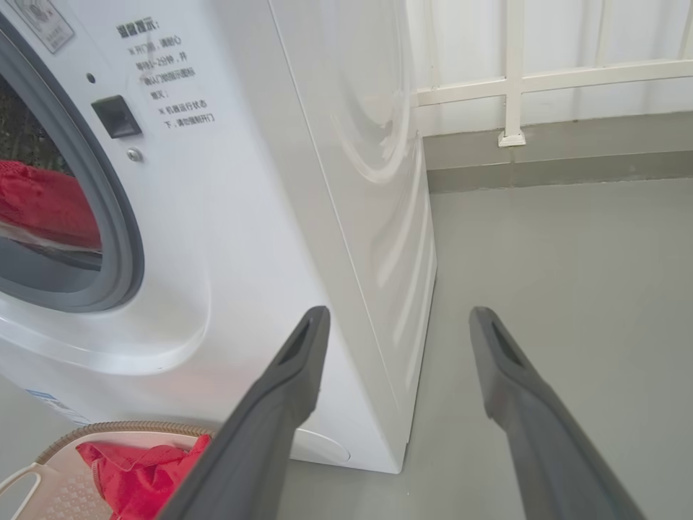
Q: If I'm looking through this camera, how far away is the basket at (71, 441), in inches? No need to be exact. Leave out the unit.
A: 19
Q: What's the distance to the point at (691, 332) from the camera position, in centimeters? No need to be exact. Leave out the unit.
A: 45
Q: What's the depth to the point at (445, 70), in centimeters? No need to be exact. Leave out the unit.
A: 89
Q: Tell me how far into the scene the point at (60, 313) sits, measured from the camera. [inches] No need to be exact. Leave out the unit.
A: 16
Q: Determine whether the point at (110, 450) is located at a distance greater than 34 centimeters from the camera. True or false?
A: True
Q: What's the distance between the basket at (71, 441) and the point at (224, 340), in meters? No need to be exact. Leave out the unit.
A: 0.33
